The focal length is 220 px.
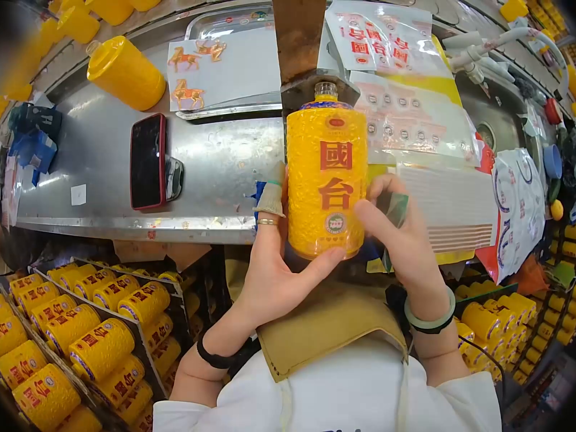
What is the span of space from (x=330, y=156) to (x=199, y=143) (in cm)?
24.3

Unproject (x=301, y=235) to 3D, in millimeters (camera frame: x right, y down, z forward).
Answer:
(14, 20, 225)

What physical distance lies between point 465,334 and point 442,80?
0.636 meters

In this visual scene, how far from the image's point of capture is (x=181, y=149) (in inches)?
13.19

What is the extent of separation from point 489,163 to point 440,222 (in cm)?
21.2

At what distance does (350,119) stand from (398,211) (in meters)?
0.102

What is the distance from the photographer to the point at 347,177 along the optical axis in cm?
19.8

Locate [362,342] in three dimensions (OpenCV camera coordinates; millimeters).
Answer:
(78, 133, 196)

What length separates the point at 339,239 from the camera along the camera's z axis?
0.212m

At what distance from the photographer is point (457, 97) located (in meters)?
0.303

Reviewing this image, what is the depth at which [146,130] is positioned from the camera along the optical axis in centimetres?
32.0

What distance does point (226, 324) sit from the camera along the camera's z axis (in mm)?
229

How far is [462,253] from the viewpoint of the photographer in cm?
31.8

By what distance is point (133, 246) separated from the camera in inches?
23.75

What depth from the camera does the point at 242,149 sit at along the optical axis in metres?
0.332

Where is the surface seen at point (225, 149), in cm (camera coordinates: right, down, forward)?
(-9.9, -10.5, 33.2)
